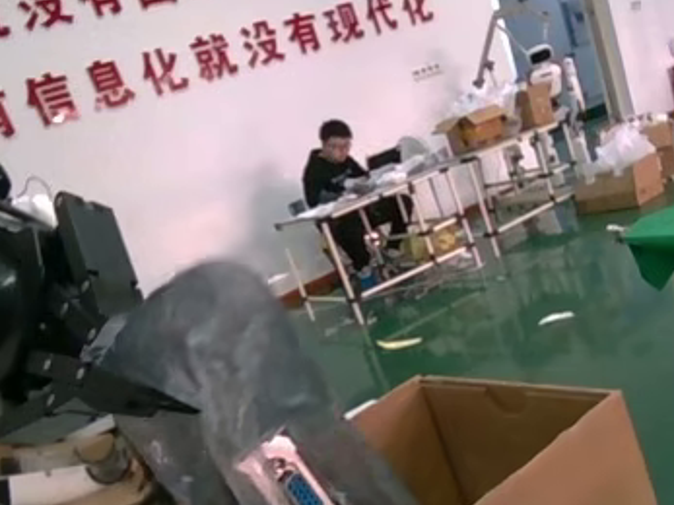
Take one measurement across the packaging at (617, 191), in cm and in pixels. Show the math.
Real span ~ 54.8 cm
Opposite edges: (578, 207), (661, 174)
Apparent span = sqrt((661 - 578)**2 + (207 - 174)**2) = 89 px
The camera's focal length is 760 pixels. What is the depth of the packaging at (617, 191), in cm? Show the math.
Distance from the camera = focal length * real span / apparent span = 760 * 54.8 / 89 = 468.0 cm
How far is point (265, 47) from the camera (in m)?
5.20
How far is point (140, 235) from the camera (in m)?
4.81
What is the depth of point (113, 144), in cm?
468.5
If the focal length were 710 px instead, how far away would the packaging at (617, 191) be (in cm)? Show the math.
Distance from the camera = focal length * real span / apparent span = 710 * 54.8 / 89 = 437.2 cm
